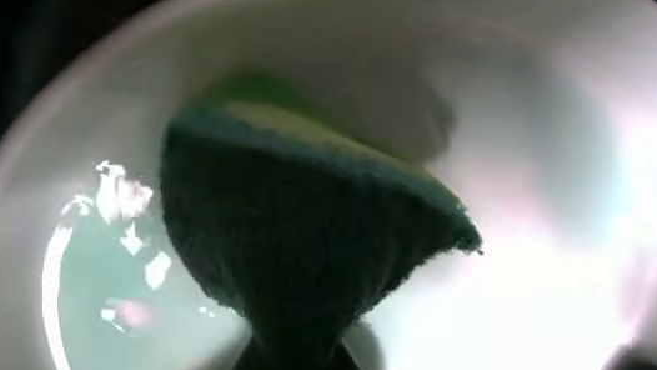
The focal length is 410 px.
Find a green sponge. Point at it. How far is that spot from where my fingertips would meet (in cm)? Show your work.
Where the fingertips would meet: pixel (292, 347), depth ≈ 9.5 cm
Green sponge: pixel (307, 220), depth ≈ 7.6 cm
Ahead = object depth - fingertip depth = 7.6 - 9.5 = -1.9 cm
Right of the fingertips ≈ 0.3 cm
Down from the fingertips ≈ -3.1 cm
Distance = √(ahead² + right² + down²) = √((-1.9)² + 0.3² + (-3.1)²) = 3.6 cm
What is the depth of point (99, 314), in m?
0.097
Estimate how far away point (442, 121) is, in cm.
8.7
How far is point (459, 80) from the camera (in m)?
0.083
